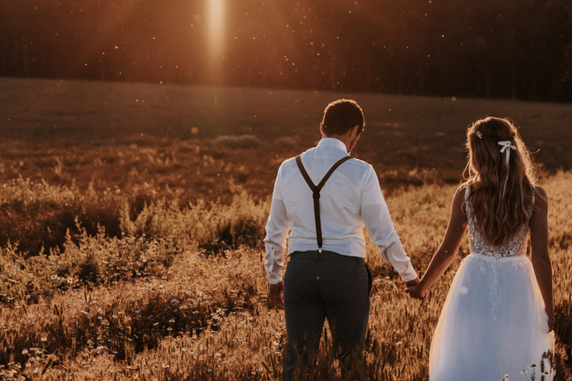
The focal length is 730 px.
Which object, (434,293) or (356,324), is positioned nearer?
(356,324)

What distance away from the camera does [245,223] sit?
13282 millimetres

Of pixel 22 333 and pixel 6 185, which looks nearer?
pixel 22 333

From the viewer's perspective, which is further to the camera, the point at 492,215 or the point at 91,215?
the point at 91,215

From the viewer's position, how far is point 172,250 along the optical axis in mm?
11161

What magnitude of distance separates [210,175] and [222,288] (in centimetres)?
1451

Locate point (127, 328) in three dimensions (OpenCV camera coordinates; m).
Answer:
(-1.48, 1.30, 7.00)

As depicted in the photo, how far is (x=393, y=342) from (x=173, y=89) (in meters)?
68.5

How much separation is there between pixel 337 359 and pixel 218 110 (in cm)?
4811

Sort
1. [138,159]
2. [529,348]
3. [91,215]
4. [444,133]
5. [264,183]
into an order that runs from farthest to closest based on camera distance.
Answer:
[444,133], [138,159], [264,183], [91,215], [529,348]

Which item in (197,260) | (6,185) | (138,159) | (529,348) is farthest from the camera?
(138,159)

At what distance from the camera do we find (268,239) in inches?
210

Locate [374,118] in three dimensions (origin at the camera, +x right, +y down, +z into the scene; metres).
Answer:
(6.36, -5.08, 51.92)

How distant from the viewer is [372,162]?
93.0 feet

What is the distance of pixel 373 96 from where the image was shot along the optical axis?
79382 mm

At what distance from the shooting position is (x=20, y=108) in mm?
47427

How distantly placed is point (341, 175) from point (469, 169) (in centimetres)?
98

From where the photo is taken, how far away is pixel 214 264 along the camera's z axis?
996 cm

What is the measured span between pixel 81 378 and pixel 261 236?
8.00m

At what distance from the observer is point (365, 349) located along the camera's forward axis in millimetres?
5609

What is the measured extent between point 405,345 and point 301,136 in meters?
32.0

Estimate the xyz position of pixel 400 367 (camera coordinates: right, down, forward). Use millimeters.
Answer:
(809, 1249, 5071)

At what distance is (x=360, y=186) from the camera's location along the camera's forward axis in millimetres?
5003
